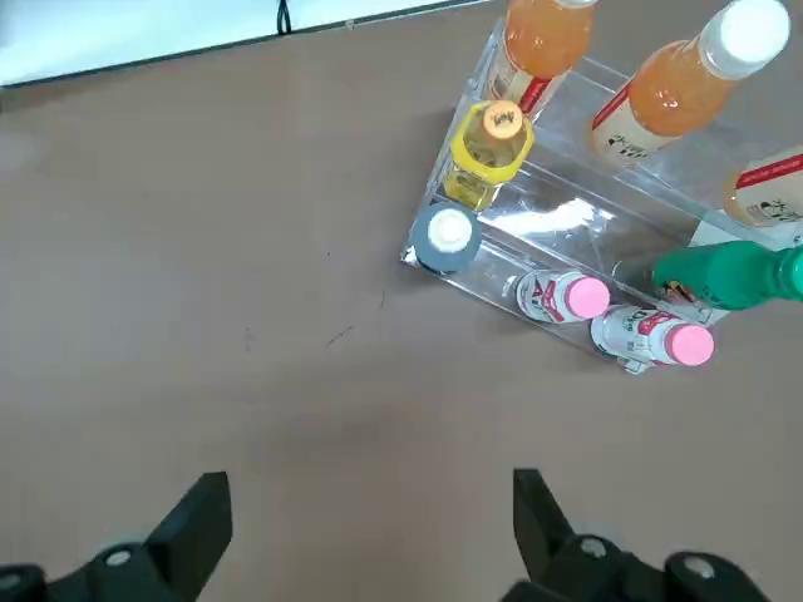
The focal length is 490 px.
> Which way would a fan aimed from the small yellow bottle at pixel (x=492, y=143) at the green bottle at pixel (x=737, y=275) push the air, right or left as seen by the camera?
right
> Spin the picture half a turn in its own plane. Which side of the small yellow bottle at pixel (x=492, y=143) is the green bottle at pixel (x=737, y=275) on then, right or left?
left
